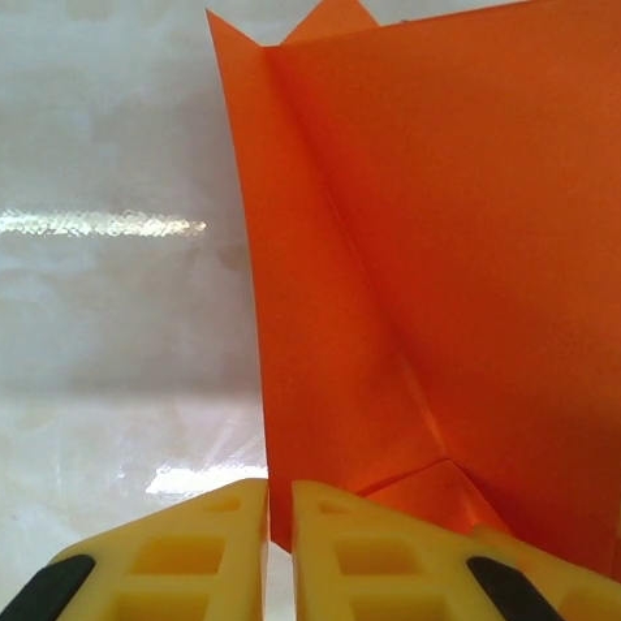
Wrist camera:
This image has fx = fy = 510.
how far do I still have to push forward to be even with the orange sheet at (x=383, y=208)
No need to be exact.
Approximately 2 cm
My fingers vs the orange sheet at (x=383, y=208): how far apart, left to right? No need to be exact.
Right 2 cm
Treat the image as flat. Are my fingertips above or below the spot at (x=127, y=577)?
Above
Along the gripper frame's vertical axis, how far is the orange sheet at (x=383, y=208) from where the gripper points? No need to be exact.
Up 5 cm
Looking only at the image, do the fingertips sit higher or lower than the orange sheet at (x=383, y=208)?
Lower
